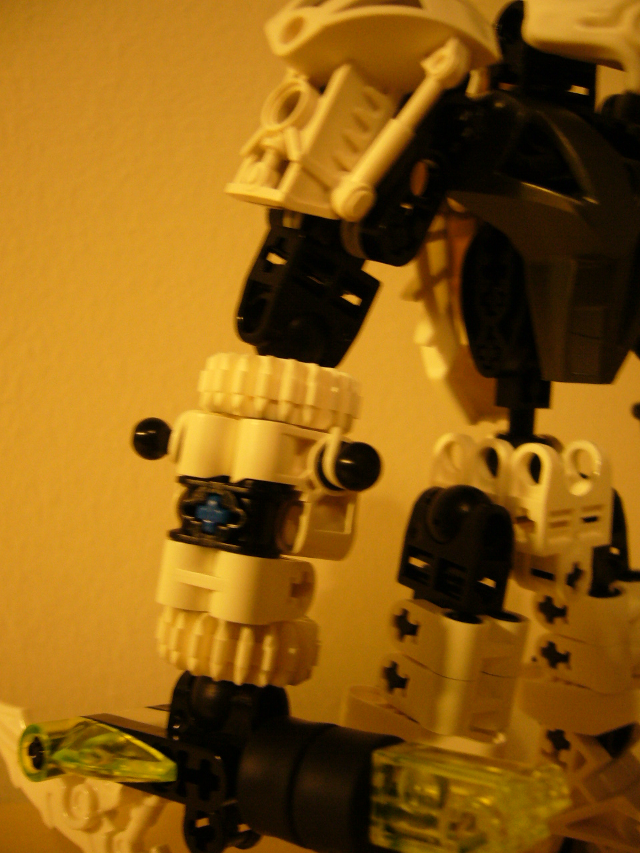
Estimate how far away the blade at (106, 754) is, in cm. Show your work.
Endpoints: (19, 761), (176, 764)
Actual size ≈ 2.2 cm
Size in pixels = √((176 - 19)² + (764 - 761)²) = 157 px
Focal length ≈ 860 px
Distance = focal length × actual size / size in pixels = 860 × 2.2 / 157 = 12.1 cm
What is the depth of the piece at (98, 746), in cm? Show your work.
Endpoints: (18, 760), (175, 763)
Actual size ≈ 2.2 cm
Size in pixels = √((175 - 18)² + (763 - 760)²) = 157 px
Distance = focal length × actual size / size in pixels = 860 × 2.2 / 157 = 12.1 cm
